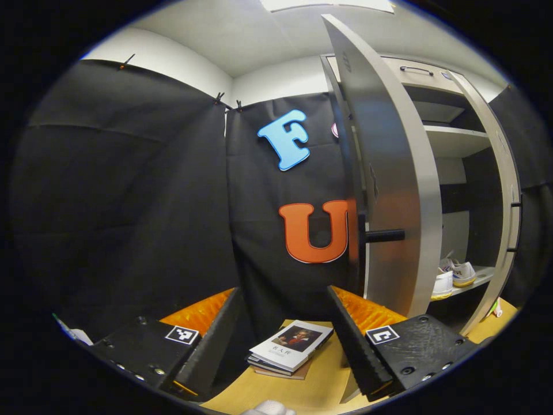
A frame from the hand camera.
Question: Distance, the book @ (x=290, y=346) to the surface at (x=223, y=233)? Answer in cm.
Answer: 68.3 centimeters

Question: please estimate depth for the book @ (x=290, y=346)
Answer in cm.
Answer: 45.0 centimeters

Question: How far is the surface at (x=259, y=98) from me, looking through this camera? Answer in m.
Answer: 1.238 meters

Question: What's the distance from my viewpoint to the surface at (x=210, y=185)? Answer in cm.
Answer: 89.6 centimeters

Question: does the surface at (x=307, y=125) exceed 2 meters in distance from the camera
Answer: nope

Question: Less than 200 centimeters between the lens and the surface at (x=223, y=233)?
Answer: yep

